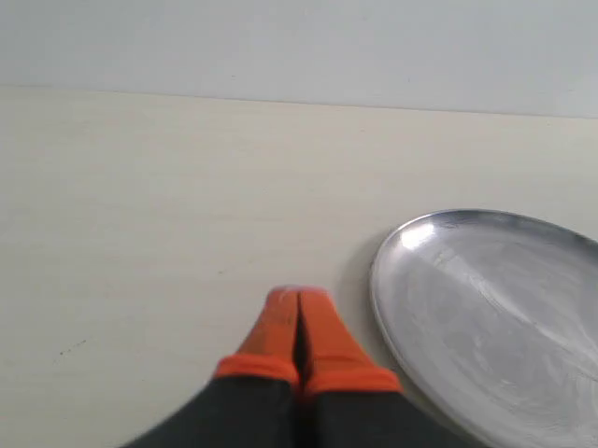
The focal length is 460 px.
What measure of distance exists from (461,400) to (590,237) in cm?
26.2

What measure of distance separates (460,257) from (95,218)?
327 millimetres

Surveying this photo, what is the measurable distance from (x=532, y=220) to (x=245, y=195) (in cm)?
28.0

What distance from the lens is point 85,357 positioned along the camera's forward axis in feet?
0.985

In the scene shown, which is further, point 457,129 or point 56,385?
point 457,129

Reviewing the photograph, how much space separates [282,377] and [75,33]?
2.068ft

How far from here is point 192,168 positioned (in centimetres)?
49.5

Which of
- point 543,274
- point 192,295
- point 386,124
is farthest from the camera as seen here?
point 386,124

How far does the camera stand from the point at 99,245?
0.386 meters

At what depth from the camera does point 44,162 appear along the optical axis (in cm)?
47.8

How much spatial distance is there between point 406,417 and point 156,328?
0.286m

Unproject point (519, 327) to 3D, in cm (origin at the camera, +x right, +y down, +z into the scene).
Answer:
(17.0, 9.5, 35.6)

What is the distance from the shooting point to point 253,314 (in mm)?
341

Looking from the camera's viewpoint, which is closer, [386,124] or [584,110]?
[386,124]

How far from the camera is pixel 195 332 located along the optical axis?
1.062 feet

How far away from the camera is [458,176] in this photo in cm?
53.3

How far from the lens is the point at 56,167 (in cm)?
47.3

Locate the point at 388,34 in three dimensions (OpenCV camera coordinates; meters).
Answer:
(0.121, -0.226, 0.618)

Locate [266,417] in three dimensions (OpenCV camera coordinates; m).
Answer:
(-0.004, 0.030, 0.065)

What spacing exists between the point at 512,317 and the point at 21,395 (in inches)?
13.57

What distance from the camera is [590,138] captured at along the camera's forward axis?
0.653 meters

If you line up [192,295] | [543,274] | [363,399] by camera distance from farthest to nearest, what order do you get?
[543,274] > [192,295] > [363,399]

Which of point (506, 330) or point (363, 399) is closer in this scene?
point (363, 399)
